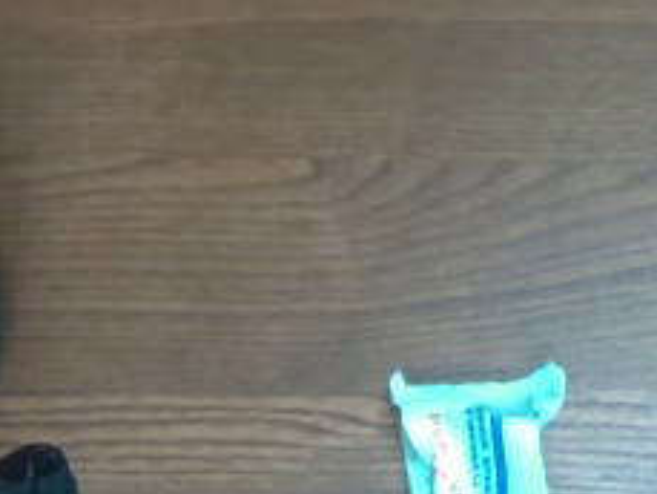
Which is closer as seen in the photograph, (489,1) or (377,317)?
(377,317)

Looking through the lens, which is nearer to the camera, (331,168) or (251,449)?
(251,449)

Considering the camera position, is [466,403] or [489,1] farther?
[489,1]

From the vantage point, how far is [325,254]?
470 mm

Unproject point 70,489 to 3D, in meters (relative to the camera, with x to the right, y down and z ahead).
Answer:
(-0.026, 0.025, 0.108)

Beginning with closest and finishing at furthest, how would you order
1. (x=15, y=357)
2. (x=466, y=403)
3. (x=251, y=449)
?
(x=466, y=403) < (x=251, y=449) < (x=15, y=357)

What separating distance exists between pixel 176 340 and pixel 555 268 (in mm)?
181

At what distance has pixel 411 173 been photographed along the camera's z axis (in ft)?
1.57

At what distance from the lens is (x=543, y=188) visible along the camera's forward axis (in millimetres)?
466

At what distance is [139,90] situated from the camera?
520mm

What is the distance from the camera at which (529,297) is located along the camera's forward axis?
17.57 inches

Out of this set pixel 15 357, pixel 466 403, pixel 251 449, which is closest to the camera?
pixel 466 403

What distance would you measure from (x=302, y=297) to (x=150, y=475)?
0.329 ft

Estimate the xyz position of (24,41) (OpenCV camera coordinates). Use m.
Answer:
(-0.158, -0.111, 0.541)

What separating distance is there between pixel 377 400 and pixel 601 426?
4.06 inches

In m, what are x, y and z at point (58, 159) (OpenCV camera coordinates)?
(-0.131, -0.045, 0.510)

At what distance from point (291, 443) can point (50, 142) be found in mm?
202

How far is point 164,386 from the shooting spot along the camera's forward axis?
459 mm

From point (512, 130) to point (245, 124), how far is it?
13.8cm

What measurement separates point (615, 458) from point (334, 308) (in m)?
0.15

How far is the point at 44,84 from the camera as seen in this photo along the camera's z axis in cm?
52.9

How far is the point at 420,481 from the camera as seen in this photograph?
410mm

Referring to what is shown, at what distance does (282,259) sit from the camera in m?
0.47
